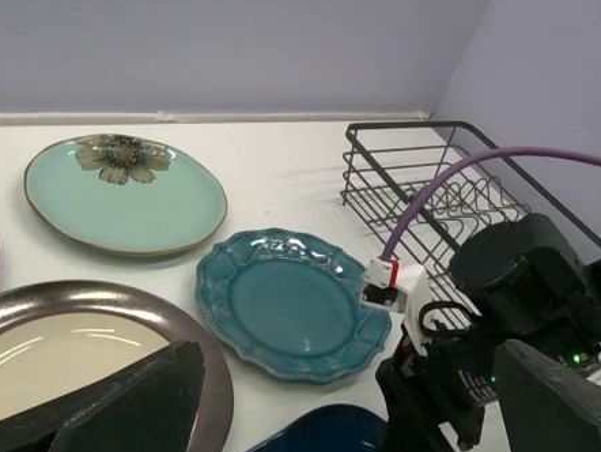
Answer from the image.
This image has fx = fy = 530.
Question: Pushing it toward the image centre, which direction does the cream brown-rimmed plate near (42, 341) go: left or right? Return JSON.
Answer: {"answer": "right"}

Question: Would taping a card over the right half of the image leave the cream brown-rimmed plate near (42, 341) mostly uncovered? Return JSON.
Answer: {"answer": "yes"}

